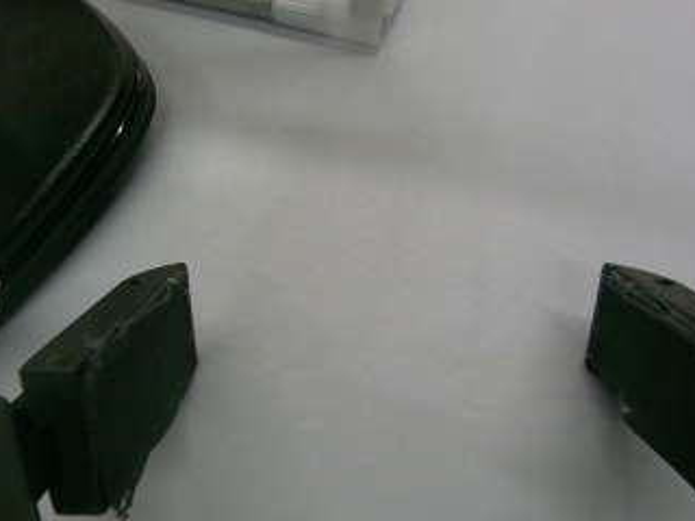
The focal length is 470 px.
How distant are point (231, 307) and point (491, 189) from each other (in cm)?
7.5

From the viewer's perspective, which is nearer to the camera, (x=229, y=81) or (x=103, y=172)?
(x=103, y=172)

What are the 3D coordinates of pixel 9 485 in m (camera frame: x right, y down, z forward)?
(-0.034, 0.022, 0.047)

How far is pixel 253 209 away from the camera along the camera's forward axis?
0.413 ft

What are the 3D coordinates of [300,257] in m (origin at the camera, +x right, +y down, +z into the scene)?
(-0.012, -0.001, 0.119)

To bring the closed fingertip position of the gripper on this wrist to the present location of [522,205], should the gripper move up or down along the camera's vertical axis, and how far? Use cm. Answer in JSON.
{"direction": "up", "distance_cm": 2.1}

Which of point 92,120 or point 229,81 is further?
point 229,81

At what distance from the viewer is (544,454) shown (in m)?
0.099

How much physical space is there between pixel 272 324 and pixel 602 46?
5.48 inches

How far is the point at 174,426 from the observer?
0.101 m

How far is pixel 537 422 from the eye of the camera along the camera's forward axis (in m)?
0.102

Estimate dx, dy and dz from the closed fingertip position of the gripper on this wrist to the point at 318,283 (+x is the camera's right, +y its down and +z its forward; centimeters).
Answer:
(-1.6, -0.1, 0.4)

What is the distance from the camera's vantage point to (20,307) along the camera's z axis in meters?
0.114

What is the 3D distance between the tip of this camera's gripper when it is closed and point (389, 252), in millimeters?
11

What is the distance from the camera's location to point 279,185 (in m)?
0.129

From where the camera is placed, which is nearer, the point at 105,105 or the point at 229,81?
the point at 105,105

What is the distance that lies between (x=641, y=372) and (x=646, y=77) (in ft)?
0.372

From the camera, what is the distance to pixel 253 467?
9.8cm

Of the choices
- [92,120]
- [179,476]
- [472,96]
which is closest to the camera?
[179,476]

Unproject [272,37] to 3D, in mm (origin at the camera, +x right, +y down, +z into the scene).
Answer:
(-25, -73, 155)

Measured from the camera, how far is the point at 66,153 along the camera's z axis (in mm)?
117

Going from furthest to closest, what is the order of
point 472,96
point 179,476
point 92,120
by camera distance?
point 472,96, point 92,120, point 179,476

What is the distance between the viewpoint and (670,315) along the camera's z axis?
72mm

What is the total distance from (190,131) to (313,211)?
0.046 metres

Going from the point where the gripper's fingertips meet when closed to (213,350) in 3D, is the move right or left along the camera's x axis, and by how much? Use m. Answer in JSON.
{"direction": "left", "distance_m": 0.040}

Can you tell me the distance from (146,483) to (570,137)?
13.9 centimetres

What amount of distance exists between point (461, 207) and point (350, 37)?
7.0cm
